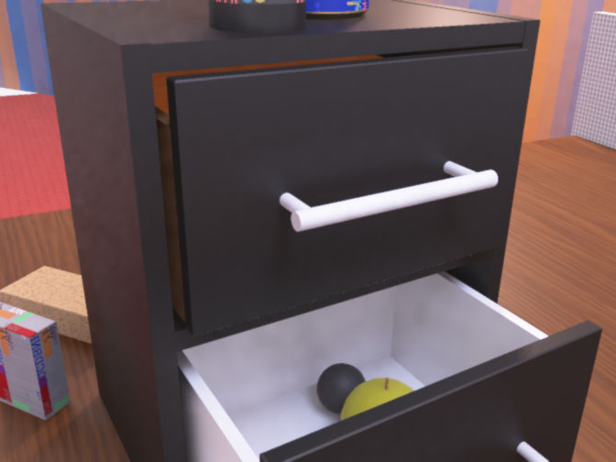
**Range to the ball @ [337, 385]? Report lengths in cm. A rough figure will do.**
54 cm

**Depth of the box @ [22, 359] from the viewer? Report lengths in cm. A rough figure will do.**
56 cm

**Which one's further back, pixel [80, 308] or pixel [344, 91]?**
pixel [80, 308]

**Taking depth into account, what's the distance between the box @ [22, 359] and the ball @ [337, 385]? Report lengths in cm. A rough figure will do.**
26 cm

